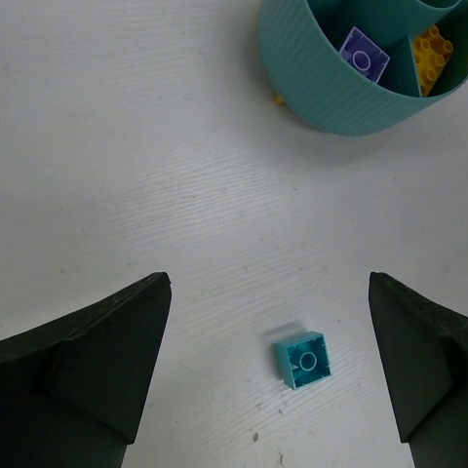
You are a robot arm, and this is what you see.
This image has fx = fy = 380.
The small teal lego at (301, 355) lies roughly 14 cm from the fingertips.
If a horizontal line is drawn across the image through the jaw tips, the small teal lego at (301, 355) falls below it.
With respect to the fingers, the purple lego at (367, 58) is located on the right.
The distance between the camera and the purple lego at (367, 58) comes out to 24 cm.
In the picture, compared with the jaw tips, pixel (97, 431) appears lower.
